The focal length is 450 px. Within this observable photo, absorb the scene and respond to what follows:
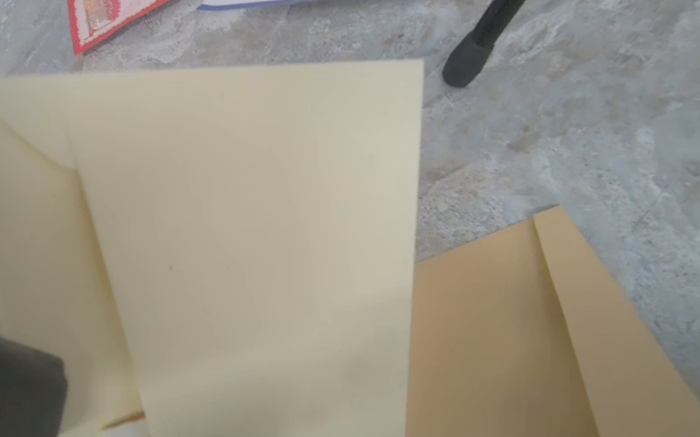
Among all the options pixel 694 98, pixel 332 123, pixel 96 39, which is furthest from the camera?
pixel 96 39

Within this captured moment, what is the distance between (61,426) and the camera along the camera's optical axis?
0.235ft

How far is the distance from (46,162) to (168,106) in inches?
0.90

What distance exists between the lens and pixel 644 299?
9.61 inches

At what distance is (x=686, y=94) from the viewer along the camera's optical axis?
11.13 inches

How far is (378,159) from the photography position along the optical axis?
110 mm

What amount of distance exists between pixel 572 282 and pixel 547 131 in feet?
0.258

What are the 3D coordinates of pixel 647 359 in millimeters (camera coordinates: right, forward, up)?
(120, 233, -57)

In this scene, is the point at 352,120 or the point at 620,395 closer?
the point at 352,120

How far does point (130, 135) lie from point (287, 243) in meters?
0.040

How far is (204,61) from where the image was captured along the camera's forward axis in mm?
326

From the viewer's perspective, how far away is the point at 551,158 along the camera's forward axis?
0.901ft

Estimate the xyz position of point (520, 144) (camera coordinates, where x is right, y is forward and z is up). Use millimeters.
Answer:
(85, 279, 36)

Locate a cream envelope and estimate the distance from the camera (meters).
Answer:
(228, 243), 0.088 meters

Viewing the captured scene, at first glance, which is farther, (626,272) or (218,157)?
(626,272)

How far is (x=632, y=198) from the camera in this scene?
26.3 centimetres

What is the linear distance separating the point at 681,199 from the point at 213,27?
0.292 m

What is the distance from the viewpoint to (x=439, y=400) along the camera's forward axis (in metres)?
0.229
